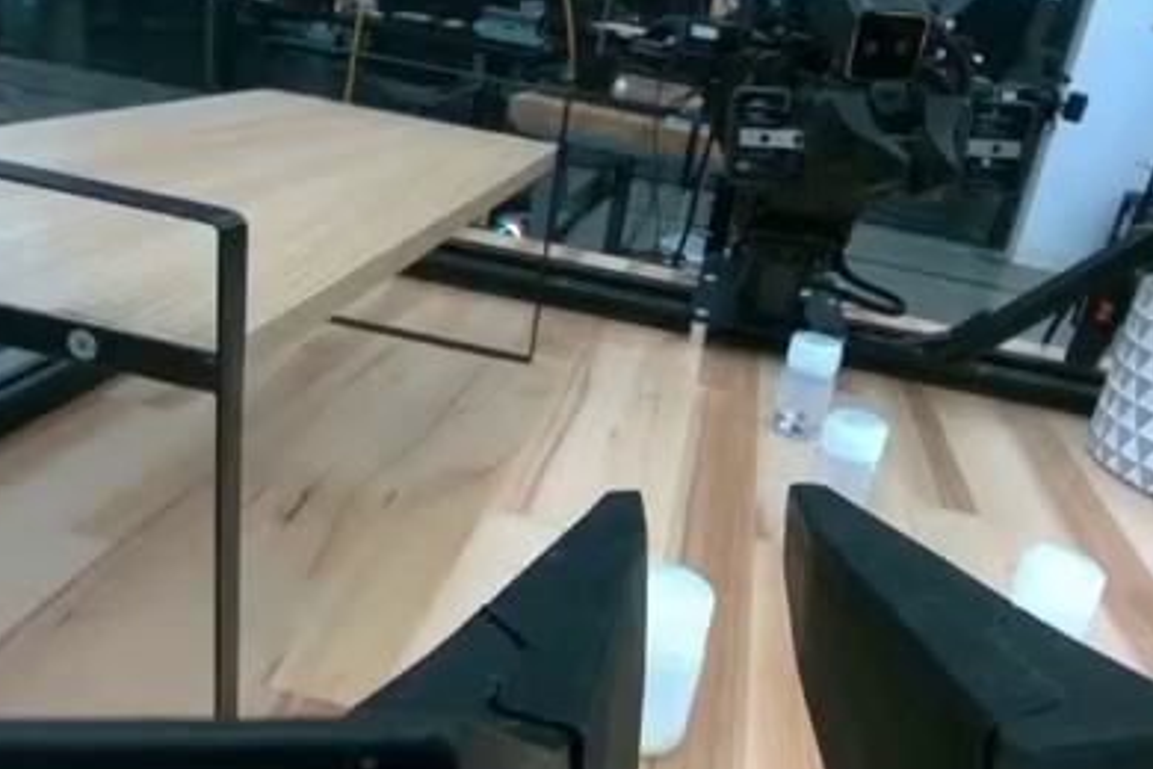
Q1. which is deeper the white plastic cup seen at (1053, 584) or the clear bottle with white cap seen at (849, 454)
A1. the clear bottle with white cap

